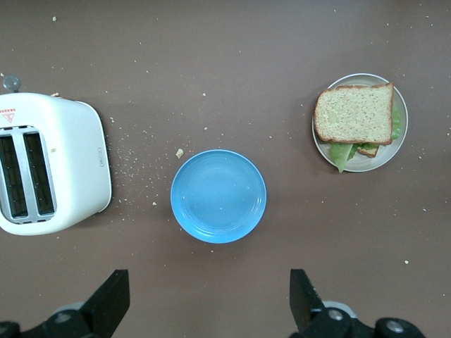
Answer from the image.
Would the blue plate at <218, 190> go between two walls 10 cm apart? no
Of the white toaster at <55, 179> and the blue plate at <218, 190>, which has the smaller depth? white toaster
